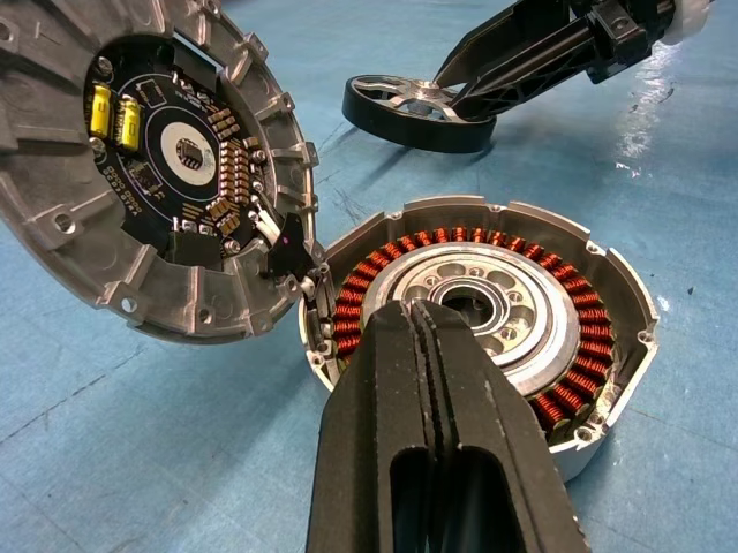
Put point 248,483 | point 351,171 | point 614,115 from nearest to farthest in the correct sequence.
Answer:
point 248,483
point 351,171
point 614,115

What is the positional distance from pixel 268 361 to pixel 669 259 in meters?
0.161

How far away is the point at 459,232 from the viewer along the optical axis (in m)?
0.156

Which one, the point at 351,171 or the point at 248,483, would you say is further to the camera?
the point at 351,171

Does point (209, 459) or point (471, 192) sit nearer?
point (209, 459)

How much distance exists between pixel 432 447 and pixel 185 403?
4.27 inches

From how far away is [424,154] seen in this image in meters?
0.254

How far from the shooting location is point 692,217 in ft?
0.653

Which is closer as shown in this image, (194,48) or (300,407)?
(194,48)

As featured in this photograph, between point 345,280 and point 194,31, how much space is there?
0.264ft

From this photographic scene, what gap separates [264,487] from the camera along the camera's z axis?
12.4 centimetres

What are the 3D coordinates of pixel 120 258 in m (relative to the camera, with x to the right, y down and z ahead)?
(-0.047, -0.004, 0.086)

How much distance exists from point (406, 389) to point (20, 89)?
8.2 centimetres

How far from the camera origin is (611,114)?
0.913 feet

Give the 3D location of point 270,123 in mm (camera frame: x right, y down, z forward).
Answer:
(-29, -48, 137)

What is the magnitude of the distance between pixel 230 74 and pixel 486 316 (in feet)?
0.333

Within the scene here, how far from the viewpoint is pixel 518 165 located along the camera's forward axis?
24.0 centimetres

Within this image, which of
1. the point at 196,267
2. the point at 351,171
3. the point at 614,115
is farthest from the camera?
the point at 614,115

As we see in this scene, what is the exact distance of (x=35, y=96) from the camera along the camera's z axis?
0.256 feet

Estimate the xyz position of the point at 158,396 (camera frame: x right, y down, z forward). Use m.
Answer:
(-0.068, 0.038, 0.148)

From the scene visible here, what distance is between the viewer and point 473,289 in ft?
0.445

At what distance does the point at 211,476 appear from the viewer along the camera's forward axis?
127 mm

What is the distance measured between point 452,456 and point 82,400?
0.138m
